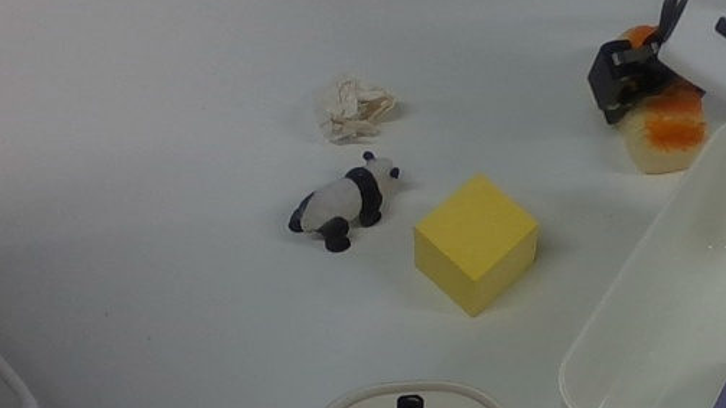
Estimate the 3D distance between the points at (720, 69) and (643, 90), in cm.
14.5
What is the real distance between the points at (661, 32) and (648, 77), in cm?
5.6
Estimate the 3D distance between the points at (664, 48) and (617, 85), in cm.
11.7
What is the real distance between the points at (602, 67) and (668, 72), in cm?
4.7
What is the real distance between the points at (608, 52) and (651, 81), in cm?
4.8
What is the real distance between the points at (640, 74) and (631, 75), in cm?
3.2
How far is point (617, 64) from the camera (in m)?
0.873
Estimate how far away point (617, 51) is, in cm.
87.4
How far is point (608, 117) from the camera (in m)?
0.969
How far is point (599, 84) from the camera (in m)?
0.919
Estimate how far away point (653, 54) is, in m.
0.878
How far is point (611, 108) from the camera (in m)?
0.956
